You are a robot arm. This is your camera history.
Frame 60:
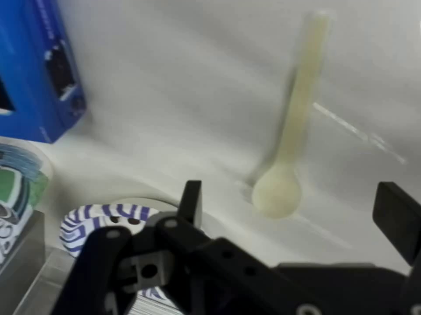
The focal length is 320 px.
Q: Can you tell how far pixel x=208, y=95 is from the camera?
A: About 19.4cm
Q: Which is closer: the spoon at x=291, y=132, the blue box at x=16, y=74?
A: The blue box
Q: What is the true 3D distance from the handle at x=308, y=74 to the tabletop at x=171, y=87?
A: About 8.1cm
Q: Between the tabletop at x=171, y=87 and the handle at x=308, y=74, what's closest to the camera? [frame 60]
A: The handle
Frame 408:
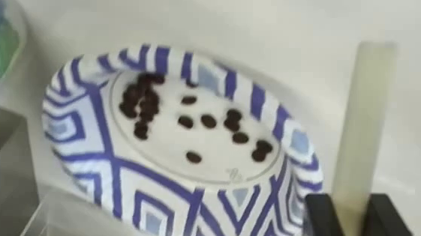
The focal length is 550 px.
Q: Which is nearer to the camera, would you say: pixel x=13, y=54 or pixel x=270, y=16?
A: Pixel x=270, y=16
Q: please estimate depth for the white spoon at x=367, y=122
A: About 16.0cm
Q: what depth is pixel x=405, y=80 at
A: About 25.1cm
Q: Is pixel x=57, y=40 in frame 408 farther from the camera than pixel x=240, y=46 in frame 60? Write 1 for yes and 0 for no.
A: 1
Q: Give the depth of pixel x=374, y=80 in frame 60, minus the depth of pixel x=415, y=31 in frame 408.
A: -6.8cm
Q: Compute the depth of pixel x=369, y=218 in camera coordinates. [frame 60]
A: About 23.8cm
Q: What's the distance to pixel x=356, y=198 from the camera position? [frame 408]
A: About 16.2cm
